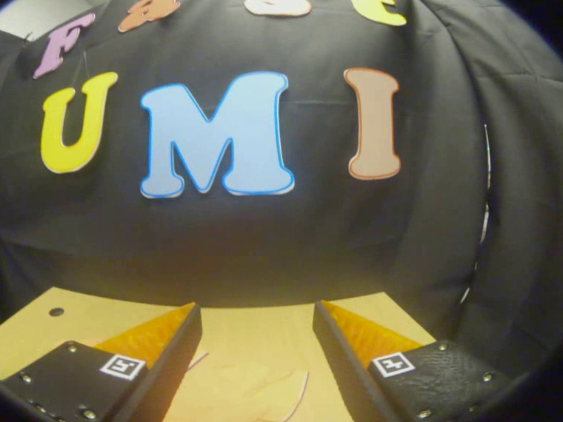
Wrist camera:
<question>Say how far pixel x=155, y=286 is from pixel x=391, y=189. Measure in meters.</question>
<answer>0.693 m.</answer>
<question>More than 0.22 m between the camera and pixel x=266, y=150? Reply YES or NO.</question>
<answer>YES.</answer>
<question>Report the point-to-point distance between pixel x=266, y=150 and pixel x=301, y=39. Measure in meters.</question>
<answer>0.362 m.</answer>
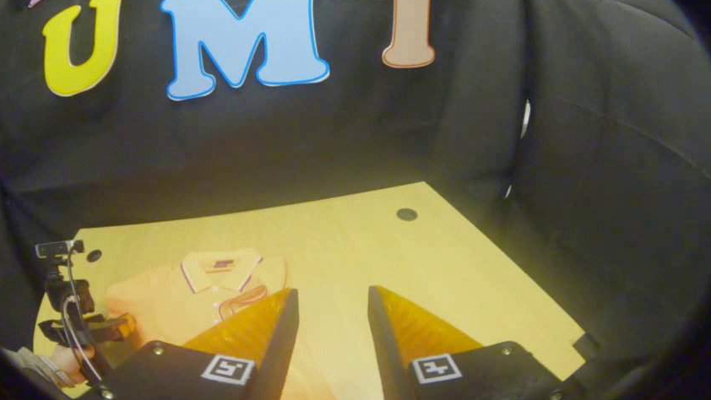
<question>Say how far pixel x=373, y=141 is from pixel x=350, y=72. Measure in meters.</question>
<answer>0.215 m.</answer>
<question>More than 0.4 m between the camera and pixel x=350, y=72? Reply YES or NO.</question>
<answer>YES.</answer>
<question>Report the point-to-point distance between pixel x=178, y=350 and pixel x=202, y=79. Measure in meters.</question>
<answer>0.592 m.</answer>
